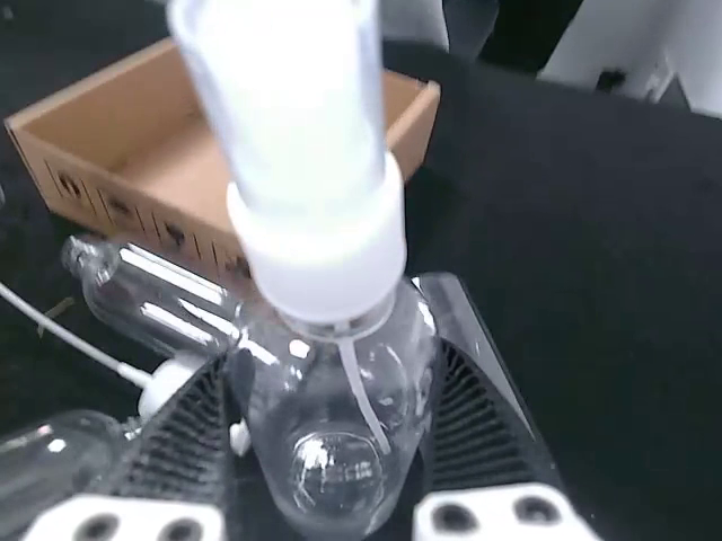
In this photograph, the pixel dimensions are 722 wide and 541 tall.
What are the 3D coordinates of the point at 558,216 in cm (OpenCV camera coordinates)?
(11.0, -2.5, 27.6)

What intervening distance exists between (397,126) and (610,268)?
5.00 inches

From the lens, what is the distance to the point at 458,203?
276mm

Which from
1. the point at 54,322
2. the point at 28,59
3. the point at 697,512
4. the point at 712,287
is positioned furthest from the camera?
the point at 28,59

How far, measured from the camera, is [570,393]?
21.3 cm

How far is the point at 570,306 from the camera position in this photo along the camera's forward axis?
0.789ft

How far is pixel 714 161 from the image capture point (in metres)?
0.312

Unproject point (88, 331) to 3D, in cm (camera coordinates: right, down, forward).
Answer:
(-11.1, 2.9, 21.5)

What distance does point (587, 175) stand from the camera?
29.8cm

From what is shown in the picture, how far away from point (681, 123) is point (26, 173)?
39.1 cm

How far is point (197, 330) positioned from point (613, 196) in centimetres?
23.4

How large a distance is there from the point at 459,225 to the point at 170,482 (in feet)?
0.688

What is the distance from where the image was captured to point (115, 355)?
20.9cm

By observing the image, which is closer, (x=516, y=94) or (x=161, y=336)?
(x=161, y=336)

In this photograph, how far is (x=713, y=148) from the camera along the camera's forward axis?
32.0 centimetres

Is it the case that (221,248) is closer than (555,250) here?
Yes

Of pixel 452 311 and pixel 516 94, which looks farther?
pixel 516 94

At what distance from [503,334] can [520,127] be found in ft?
0.503

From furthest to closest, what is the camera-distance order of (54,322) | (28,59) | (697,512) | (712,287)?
(28,59) > (712,287) > (54,322) > (697,512)

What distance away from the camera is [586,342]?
22.9 cm

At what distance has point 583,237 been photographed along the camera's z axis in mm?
267

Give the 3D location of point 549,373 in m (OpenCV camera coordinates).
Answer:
(0.083, 0.047, 0.218)

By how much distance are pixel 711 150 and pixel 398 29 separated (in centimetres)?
22.4
